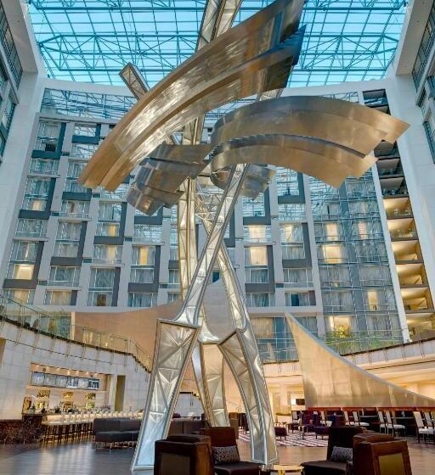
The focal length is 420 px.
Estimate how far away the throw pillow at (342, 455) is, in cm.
650.0
